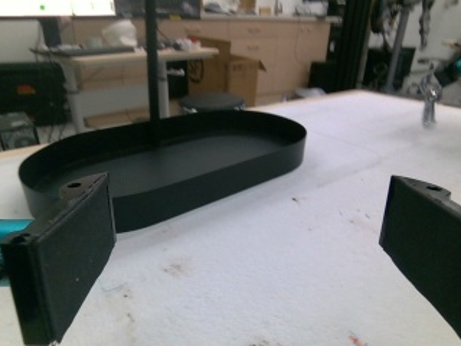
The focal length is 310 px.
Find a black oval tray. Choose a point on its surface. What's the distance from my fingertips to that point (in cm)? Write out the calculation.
Where the fingertips would meet: pixel (242, 193), depth ≈ 11.4 cm
Black oval tray: pixel (179, 162), depth ≈ 34.6 cm
Ahead = object depth - fingertip depth = 34.6 - 11.4 = 23.2 cm
Right of the fingertips ≈ -5.0 cm
Down from the fingertips ≈ -1.9 cm
Total distance = sqrt(ahead^2 + right^2 + down^2) = sqrt(23.2^2 + (-5.0)^2 + (-1.9)^2) = 23.8 cm
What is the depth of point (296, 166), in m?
0.33
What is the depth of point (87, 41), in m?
1.69
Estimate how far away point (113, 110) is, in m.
1.84
